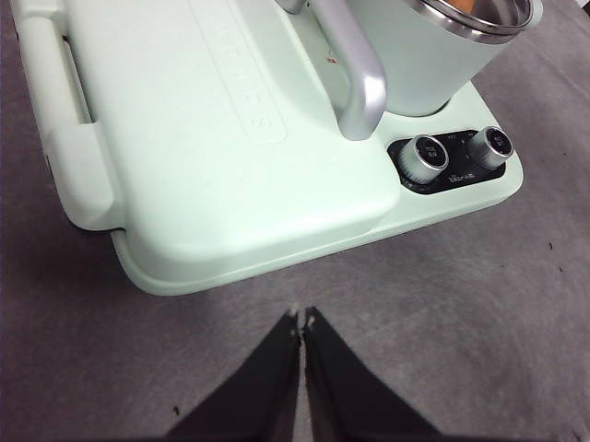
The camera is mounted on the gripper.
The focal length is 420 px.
closest to lens, pixel (x=399, y=142) or pixel (x=236, y=203): pixel (x=236, y=203)
closest to lens, pixel (x=199, y=53) or pixel (x=529, y=129): pixel (x=199, y=53)
closest to lens, pixel (x=301, y=218) or pixel (x=287, y=85): pixel (x=301, y=218)
the flat green griddle cover near (x=184, y=138) ↔ pixel (x=287, y=85) distance (m): 0.084
the flat green griddle cover near (x=184, y=138) range from camera (m): 0.225
